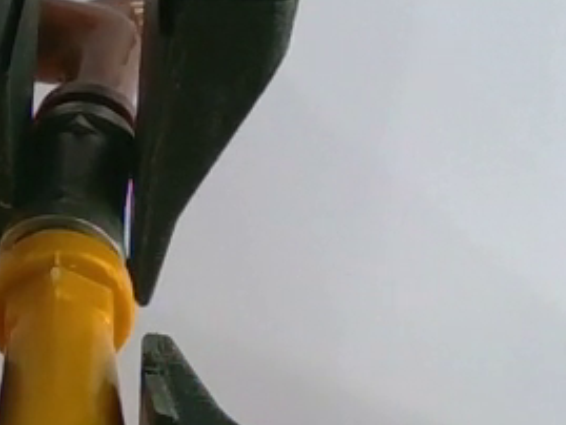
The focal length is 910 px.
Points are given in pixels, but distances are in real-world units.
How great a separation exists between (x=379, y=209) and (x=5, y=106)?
652 millimetres

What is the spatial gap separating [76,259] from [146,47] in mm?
45

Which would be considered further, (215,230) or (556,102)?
(556,102)

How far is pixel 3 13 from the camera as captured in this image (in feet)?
0.53

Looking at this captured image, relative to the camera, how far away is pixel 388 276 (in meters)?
0.81

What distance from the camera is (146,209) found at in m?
0.18

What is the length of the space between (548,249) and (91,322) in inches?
29.35

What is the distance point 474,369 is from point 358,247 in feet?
0.50

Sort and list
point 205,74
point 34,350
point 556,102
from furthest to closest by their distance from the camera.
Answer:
point 556,102
point 205,74
point 34,350

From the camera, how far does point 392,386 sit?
0.81 meters

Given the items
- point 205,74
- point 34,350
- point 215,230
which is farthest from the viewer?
point 215,230

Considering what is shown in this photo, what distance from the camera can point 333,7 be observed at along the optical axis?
78.5cm

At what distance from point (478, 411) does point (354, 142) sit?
0.862ft

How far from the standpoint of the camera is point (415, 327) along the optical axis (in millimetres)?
818

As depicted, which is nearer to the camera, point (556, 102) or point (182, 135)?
point (182, 135)

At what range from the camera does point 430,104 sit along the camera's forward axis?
81.1 cm

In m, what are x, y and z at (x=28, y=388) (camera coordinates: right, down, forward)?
(-0.036, 0.025, 0.124)

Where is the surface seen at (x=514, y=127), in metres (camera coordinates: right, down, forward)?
(0.193, -0.073, 0.830)

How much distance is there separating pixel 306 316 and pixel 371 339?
0.202 feet

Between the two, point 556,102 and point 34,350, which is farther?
point 556,102

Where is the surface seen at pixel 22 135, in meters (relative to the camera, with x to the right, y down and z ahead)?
(-0.055, -0.016, 0.184)

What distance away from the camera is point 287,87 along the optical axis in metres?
0.78

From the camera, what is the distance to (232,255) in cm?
77.3
